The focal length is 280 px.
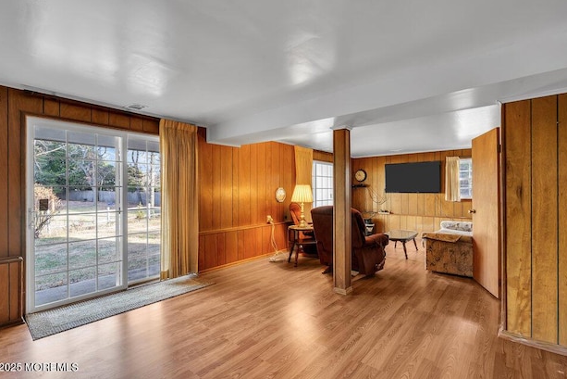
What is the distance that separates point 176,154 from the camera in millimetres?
3967

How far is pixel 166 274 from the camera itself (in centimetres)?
390

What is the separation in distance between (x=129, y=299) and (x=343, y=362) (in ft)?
8.38

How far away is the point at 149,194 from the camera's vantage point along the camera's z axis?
3924mm

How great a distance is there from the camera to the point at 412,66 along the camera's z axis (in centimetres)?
232

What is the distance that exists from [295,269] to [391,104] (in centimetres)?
299

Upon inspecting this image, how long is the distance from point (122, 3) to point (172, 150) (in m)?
2.55

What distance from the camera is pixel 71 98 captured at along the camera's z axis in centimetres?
305

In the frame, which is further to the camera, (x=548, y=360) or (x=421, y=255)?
(x=421, y=255)

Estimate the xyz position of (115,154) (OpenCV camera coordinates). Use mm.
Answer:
(-2161, -452, 3586)

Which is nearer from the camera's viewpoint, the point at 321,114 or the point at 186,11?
the point at 186,11

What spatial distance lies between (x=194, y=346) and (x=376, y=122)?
288 centimetres

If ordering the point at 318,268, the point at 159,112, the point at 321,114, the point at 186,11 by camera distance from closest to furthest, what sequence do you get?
the point at 186,11 < the point at 321,114 < the point at 159,112 < the point at 318,268

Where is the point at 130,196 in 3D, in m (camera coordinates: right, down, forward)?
(-2.03, 0.10, 3.72)

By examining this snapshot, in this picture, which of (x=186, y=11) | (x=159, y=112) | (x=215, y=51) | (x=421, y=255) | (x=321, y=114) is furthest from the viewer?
(x=421, y=255)

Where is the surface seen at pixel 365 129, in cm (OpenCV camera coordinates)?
(135, -99, 458)

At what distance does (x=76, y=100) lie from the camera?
10.2 feet

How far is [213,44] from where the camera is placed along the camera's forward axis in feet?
6.46

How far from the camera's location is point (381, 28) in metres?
1.77

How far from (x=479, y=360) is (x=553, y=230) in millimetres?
1180

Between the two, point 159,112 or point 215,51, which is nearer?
point 215,51

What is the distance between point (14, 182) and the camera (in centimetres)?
277

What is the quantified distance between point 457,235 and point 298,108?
294cm
